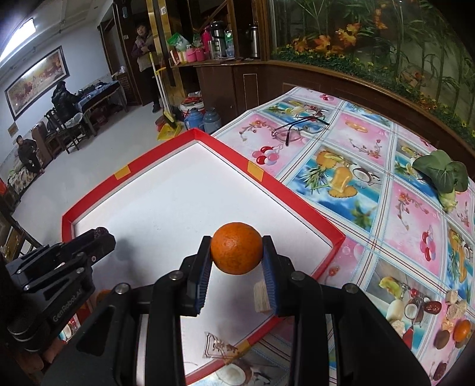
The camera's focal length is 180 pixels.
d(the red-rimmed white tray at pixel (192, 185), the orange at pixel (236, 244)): 15.1 centimetres.
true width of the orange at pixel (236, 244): 3.0 centimetres.
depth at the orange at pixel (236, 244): 9.8 centimetres.
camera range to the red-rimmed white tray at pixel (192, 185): 23.2 centimetres.
